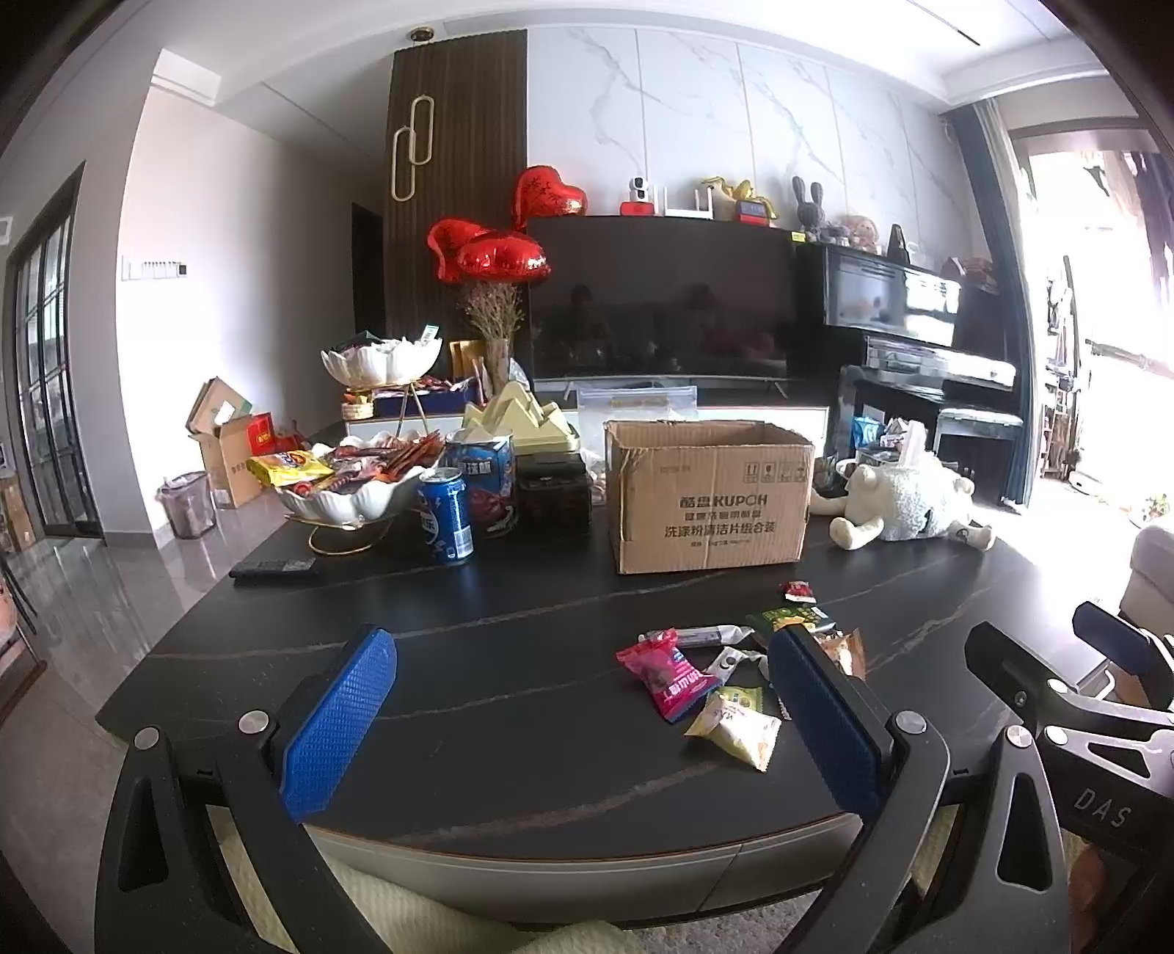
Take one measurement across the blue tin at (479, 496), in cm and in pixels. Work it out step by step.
Real size ≈ 12.4 cm
Endpoints: (477, 441), (481, 531)
Size in the image = √((481 − 477)² + (531 − 441)²) = 90 px
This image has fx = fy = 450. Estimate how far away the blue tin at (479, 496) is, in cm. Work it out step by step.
Distance from the camera = focal length × real size ÷ size in the image = 450 × 12.4 ÷ 90 = 62.0 cm
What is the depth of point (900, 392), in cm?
167.0
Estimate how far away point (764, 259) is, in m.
1.66
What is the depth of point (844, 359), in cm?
153.4
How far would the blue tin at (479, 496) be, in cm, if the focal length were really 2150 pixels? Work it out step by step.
Distance from the camera = focal length × real size ÷ size in the image = 2150 × 12.4 ÷ 90 = 296.2 cm
